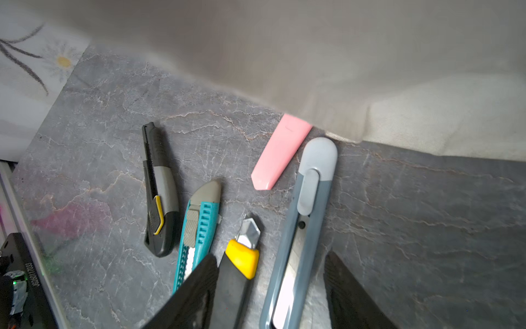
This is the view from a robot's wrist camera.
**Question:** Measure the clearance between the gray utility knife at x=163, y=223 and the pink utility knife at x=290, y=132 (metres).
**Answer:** 0.083 m

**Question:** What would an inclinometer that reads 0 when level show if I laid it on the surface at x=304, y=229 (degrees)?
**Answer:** 5°

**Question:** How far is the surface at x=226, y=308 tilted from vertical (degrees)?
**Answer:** 84°

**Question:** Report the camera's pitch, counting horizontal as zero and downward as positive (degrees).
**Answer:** 64°

